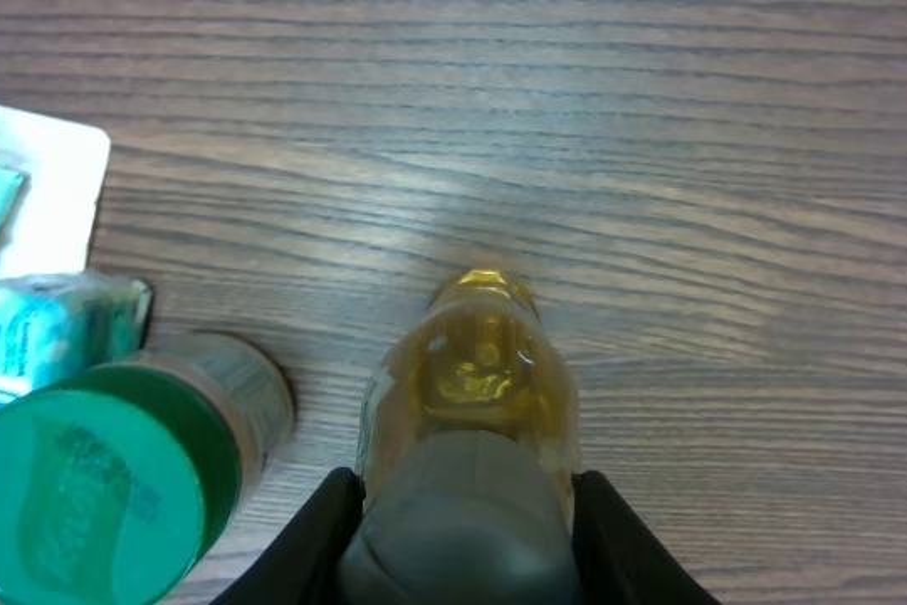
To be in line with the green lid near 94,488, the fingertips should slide 102 mm to the left.
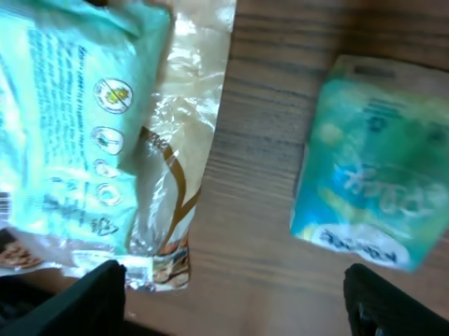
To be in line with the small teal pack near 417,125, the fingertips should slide 49 mm to the right.
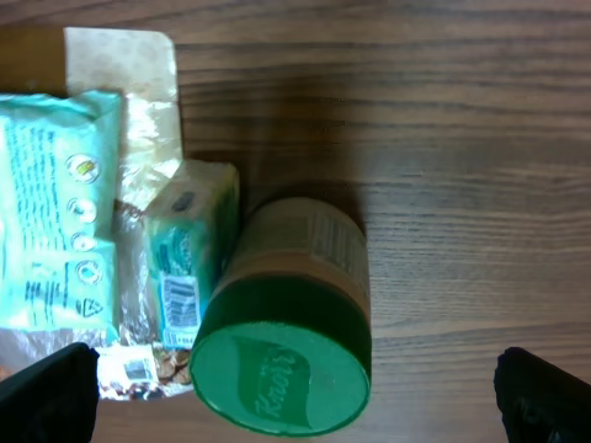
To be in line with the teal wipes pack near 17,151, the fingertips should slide 113 mm to the left.
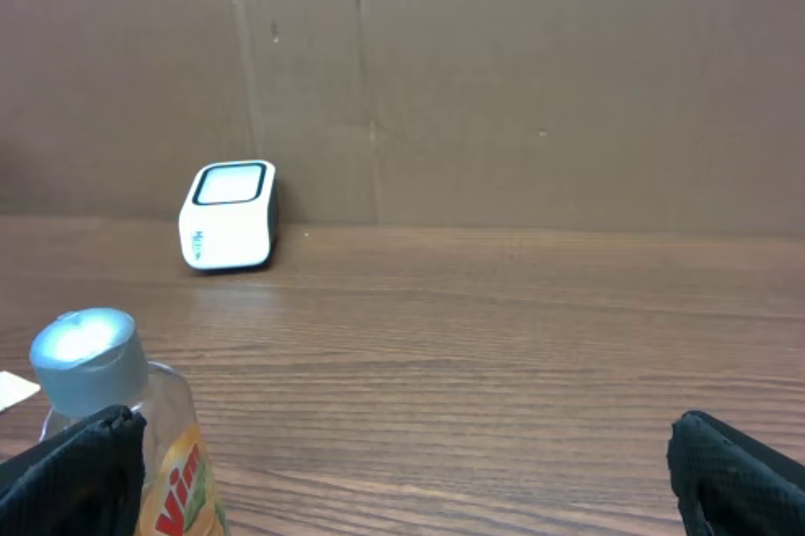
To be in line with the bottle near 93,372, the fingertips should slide 103 mm to the left.
